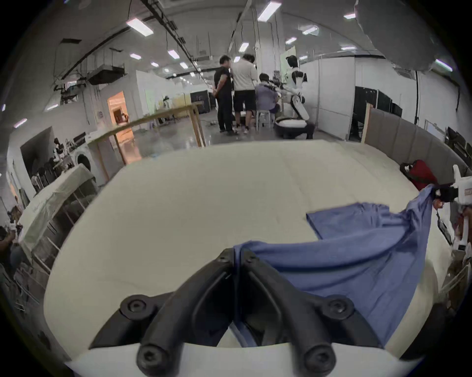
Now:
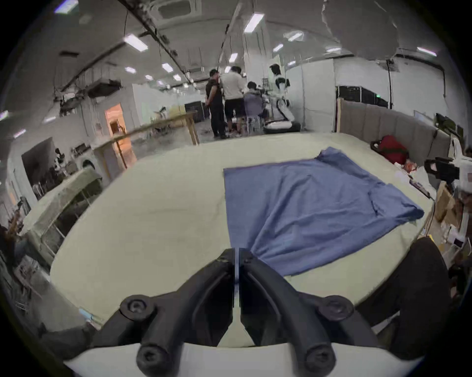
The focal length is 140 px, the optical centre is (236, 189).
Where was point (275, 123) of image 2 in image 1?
[289, 121]
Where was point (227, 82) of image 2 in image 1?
[238, 71]
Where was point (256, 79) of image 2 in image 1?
[267, 71]
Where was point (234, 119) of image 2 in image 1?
[242, 113]
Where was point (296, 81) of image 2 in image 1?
[312, 77]
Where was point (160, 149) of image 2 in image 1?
[163, 140]
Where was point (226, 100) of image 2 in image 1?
[236, 91]
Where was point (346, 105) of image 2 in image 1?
[376, 115]
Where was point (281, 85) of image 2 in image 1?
[298, 79]
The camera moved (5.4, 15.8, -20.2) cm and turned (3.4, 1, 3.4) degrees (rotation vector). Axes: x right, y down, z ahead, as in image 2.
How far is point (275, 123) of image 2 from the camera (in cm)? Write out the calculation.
Same point in image 1: (289, 121)
Lens distortion: too large to triangulate
Depth ≈ 242.0 cm
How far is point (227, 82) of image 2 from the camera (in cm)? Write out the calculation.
Same point in image 1: (238, 71)
Lens distortion: too large to triangulate
Depth ≈ 228.1 cm
